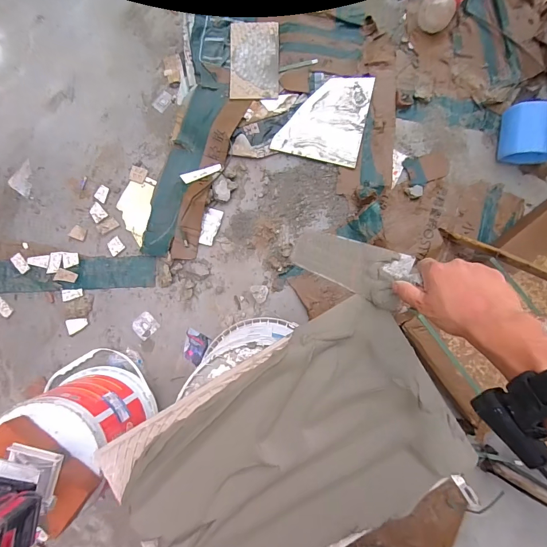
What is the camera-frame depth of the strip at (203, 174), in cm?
97.4
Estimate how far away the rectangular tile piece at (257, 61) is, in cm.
100.2
